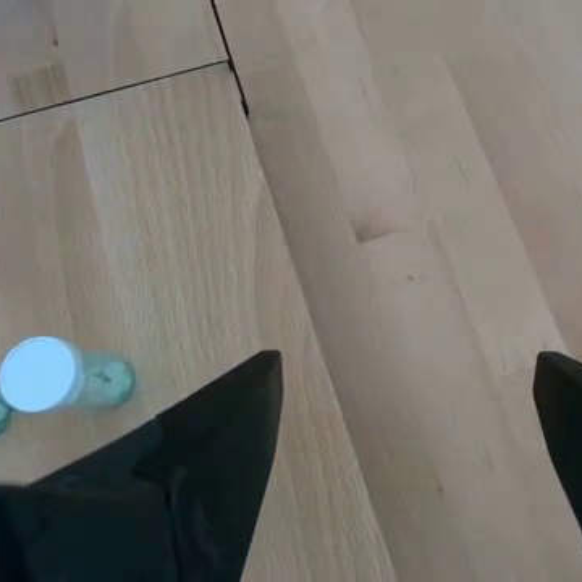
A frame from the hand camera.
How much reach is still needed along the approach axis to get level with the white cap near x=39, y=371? 6.6 cm
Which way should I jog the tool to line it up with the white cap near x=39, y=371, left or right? left
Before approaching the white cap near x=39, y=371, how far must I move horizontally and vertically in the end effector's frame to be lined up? left 12.7 cm; down 3.5 cm
